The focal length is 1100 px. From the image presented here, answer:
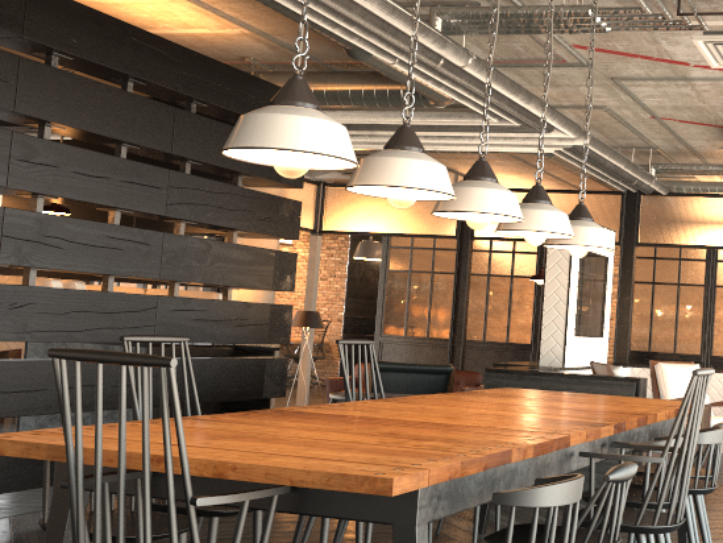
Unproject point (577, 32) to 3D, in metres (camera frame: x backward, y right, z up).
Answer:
(-6.30, 1.24, 1.40)

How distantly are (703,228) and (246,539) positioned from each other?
7.33 metres

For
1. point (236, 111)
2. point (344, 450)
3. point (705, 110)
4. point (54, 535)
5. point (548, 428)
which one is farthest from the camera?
point (705, 110)

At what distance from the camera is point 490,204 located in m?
4.13

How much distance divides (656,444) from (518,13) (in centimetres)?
283

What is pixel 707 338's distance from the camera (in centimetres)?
1239

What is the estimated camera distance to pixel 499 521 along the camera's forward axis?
21.1 ft

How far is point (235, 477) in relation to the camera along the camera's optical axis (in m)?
2.69

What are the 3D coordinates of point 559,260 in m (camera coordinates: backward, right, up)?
(-9.12, 1.65, 0.09)

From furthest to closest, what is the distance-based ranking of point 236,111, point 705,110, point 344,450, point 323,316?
point 323,316
point 705,110
point 236,111
point 344,450

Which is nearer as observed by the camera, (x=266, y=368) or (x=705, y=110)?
(x=266, y=368)

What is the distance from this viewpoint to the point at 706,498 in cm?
748

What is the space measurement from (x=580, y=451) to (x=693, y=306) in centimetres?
916

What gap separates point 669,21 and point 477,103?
7.55ft

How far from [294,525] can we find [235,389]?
6.05 ft

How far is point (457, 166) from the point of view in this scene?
45.6ft

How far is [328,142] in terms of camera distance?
2992 mm

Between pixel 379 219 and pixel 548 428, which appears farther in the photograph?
pixel 379 219

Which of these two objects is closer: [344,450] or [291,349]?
[344,450]

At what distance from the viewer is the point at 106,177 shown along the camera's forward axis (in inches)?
264

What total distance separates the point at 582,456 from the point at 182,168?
437 centimetres

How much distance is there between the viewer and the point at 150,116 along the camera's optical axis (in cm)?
701

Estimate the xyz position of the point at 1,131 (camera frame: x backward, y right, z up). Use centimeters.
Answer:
(-606, -172, 70)
